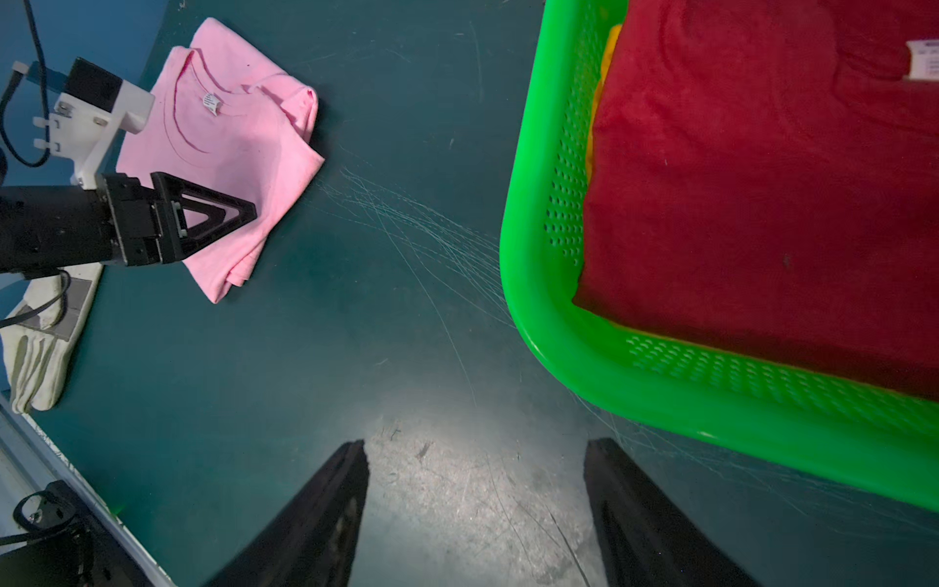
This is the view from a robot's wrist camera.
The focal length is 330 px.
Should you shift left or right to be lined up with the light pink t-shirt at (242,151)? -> left
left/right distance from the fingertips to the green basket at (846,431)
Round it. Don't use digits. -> right: fourteen centimetres
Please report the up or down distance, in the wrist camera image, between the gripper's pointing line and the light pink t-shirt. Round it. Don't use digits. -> up: five centimetres
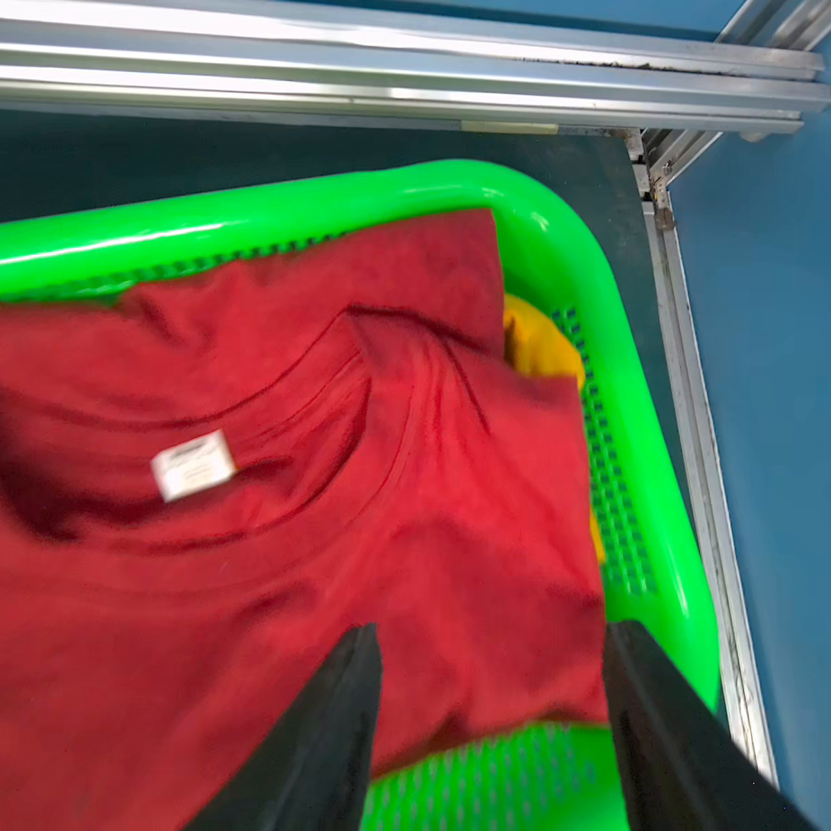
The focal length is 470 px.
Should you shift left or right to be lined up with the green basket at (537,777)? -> right
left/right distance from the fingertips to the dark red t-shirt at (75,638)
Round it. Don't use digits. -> left: sixteen centimetres
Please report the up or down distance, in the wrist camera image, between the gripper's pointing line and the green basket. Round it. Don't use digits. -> down: fourteen centimetres
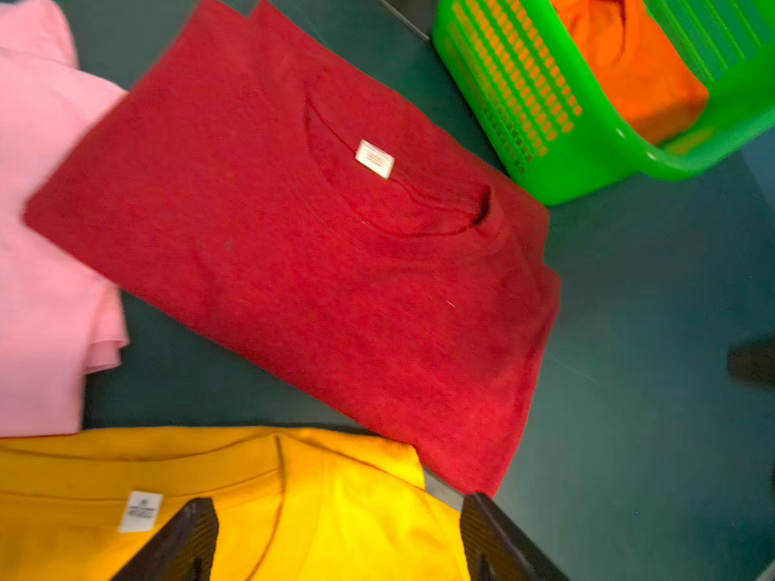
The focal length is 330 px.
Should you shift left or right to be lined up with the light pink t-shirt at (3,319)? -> left
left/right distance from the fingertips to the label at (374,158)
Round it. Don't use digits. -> right: two centimetres
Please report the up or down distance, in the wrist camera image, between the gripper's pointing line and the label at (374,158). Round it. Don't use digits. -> up: seven centimetres
